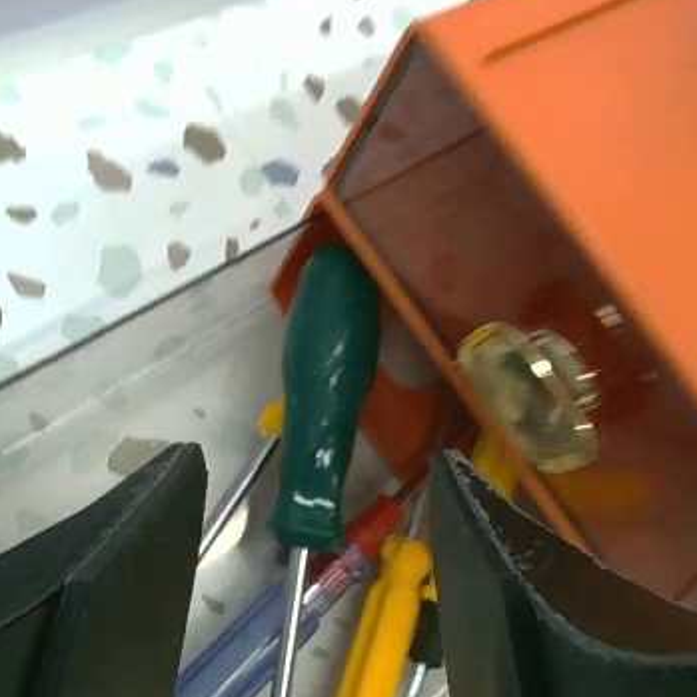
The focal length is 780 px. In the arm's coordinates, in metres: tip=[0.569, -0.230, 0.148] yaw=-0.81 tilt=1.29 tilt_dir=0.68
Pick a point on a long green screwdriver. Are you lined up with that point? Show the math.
Long green screwdriver: at (334, 320)
Going straight down, the gripper lands at: (223, 562)
Error right in the image ≈ 0.022 m
Error up in the image ≈ 0.066 m
Image right, in the arm's axes = (cos(yaw), sin(yaw)) = (cos(-0.81), sin(-0.81)) = (0.689, -0.724)
Image up, in the arm's axes = (-sin(yaw), cos(yaw)) = (0.724, 0.689)
Move = error right × image right + error up × image up = 0.022 × (0.689, -0.724) + 0.066 × (0.724, 0.689) = (0.063, 0.030) m
New position = tip + move = (0.569, -0.230) + (0.063, 0.030) = (0.632, -0.200) m
Distance to move = √(0.063² + 0.030²) = 0.070 m
Lined up (within 0.02 m)? 0.070 ≥ 0.02, so no
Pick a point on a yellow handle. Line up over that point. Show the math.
Yellow handle: at (378, 654)
Going straight down, the gripper lands at: (223, 562)
Error right in the image ≈ 0.046 m
Error up in the image ≈ -0.029 m
Image right, in the arm's axes = (cos(yaw), sin(yaw)) = (cos(-0.81), sin(-0.81)) = (0.689, -0.724)
Image up, in the arm's axes = (-sin(yaw), cos(yaw)) = (0.724, 0.689)
Move = error right × image right + error up × image up = 0.046 × (0.689, -0.724) + (-0.029) × (0.724, 0.689) = (0.011, -0.053) m
New position = tip + move = (0.569, -0.230) + (0.011, -0.053) = (0.580, -0.283) m
Distance to move = √(0.011² + (-0.053)²) = 0.054 m
Lined up before moving (within 0.02 m)? 0.054 ≥ 0.02, so no
